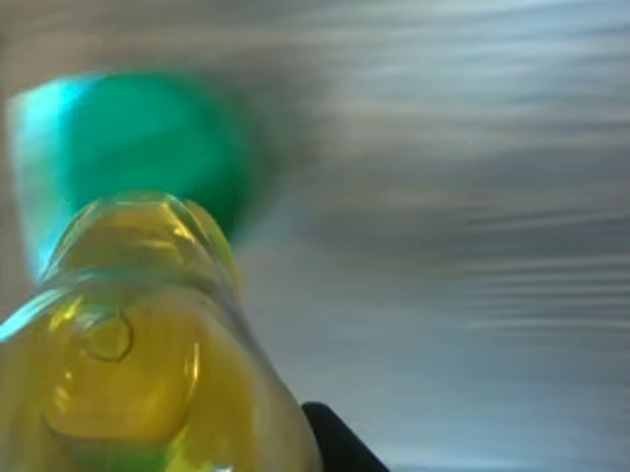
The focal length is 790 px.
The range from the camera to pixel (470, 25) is 27.5 centimetres.
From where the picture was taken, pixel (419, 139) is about 28.7 centimetres away.
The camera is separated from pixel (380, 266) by 30.0 centimetres.
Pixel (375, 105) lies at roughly 28.9 centimetres from the camera.
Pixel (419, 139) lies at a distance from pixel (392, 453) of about 11.7 centimetres.
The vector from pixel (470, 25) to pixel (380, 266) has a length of 9.0 centimetres.
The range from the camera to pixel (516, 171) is 28.0 centimetres.
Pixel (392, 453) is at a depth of 31.3 centimetres.
